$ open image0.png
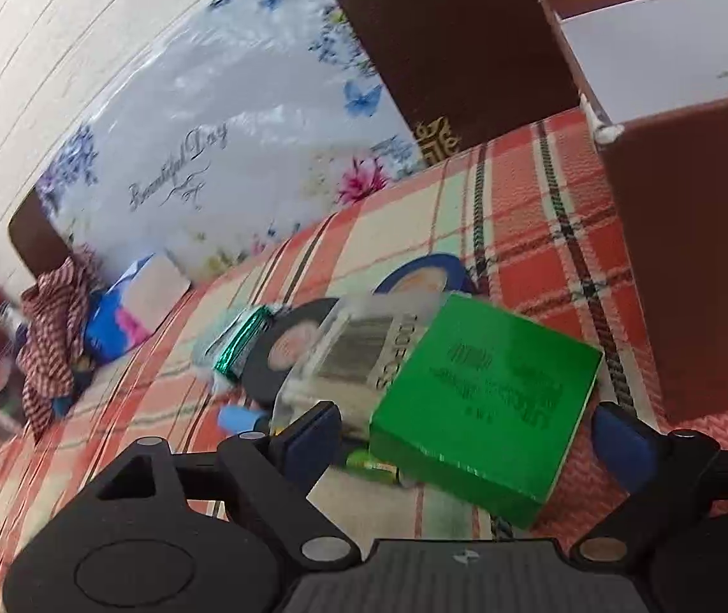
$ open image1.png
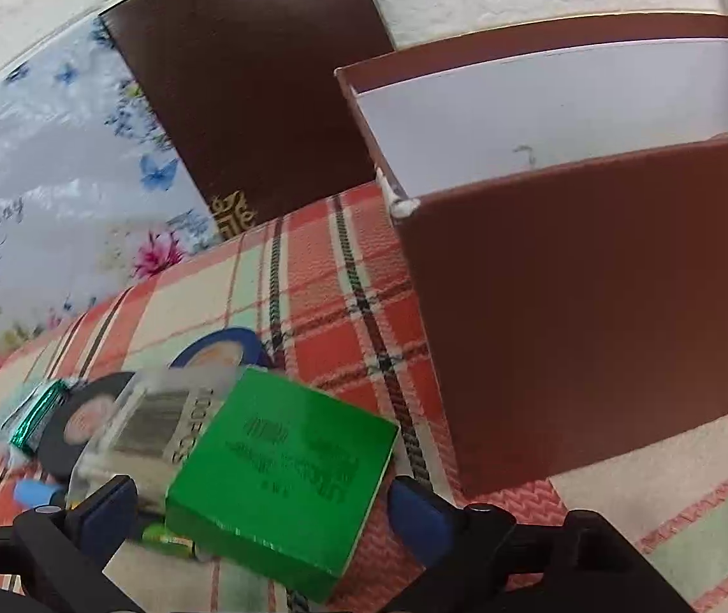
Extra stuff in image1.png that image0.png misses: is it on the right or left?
right
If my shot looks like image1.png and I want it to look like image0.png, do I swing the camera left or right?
left
